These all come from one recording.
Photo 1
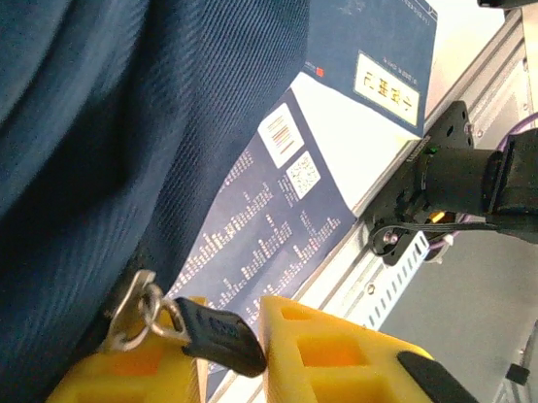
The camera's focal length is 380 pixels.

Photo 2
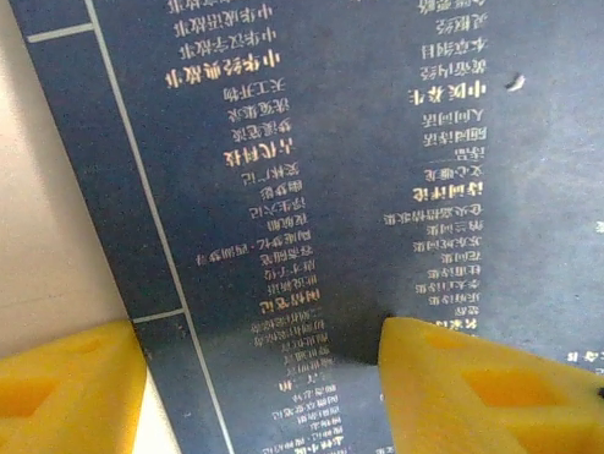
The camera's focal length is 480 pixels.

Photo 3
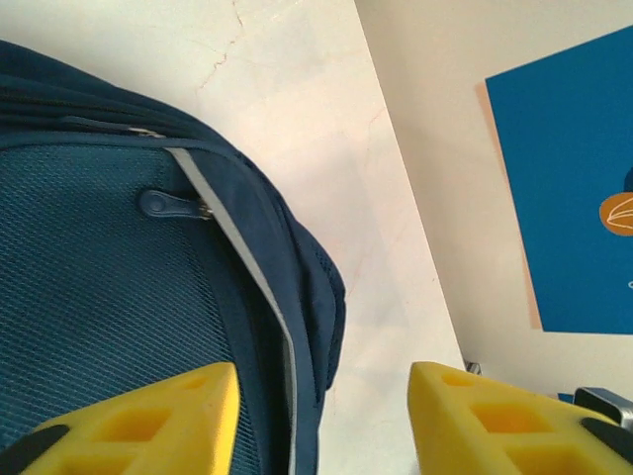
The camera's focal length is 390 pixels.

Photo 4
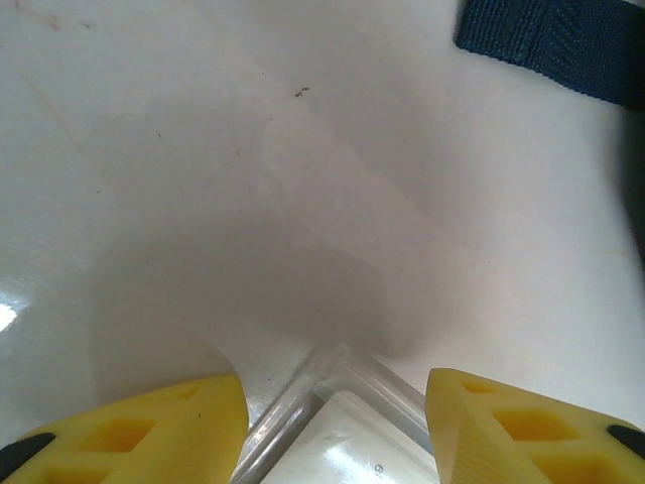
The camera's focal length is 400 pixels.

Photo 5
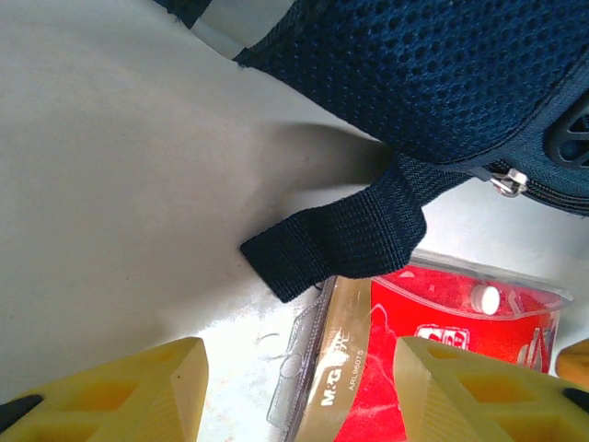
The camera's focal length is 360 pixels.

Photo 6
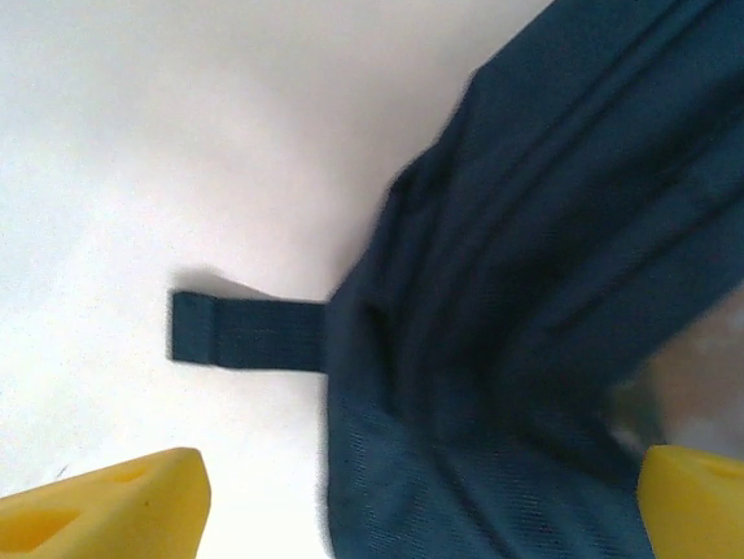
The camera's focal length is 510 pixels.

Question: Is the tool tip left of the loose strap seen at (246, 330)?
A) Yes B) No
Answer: B) No

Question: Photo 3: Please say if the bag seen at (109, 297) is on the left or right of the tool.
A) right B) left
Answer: B) left

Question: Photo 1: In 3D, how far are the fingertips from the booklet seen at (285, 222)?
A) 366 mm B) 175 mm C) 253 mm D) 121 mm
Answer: B) 175 mm

